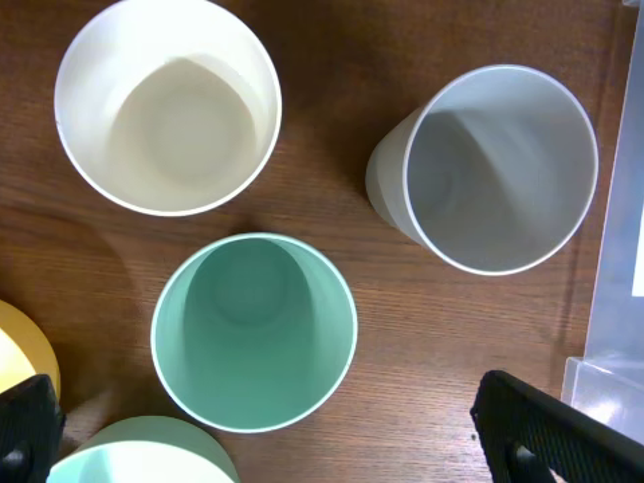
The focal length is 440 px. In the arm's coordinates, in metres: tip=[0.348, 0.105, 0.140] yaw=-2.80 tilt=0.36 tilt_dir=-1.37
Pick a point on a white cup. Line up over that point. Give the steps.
White cup: at (168, 105)
Where the gripper would land: (256, 278)
Offset right in the image ~ -0.046 m
Offset up in the image ~ 0.092 m
Image right, in the arm's axes = (cos(yaw), sin(yaw)) = (cos(-2.80), sin(-2.80)) = (-0.942, -0.335)
Image up, in the arm's axes = (-sin(yaw), cos(yaw)) = (0.335, -0.942)
Move = offset right * image right + offset up * image up = -0.046 * (-0.942, -0.335) + 0.092 * (0.335, -0.942) = (0.074, -0.071) m
Goal = tip + move = (0.348, 0.105) + (0.074, -0.071) = (0.422, 0.034) m
Length of the move = sqrt(0.074**2 + (-0.071)**2) = 0.103 m
Lined up before the move (within 0.02 m)? 0.103 >= 0.02, so no
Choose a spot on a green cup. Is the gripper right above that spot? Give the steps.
Green cup: at (254, 324)
Where the gripper would land: (256, 278)
Offset right in the image ~ -0.001 m
Offset up in the image ~ -0.026 m
Image right, in the arm's axes = (cos(yaw), sin(yaw)) = (cos(-2.80), sin(-2.80)) = (-0.942, -0.335)
Image up, in the arm's axes = (-sin(yaw), cos(yaw)) = (0.335, -0.942)
Move = offset right * image right + offset up * image up = -0.001 * (-0.942, -0.335) + (-0.026) * (0.335, -0.942) = (-0.008, 0.025) m
Goal = tip + move = (0.348, 0.105) + (-0.008, 0.025) = (0.340, 0.130) m
Length of the move = sqrt((-0.008)**2 + 0.025**2) = 0.026 m
Lined up (within 0.02 m)? 0.026 >= 0.02, so no
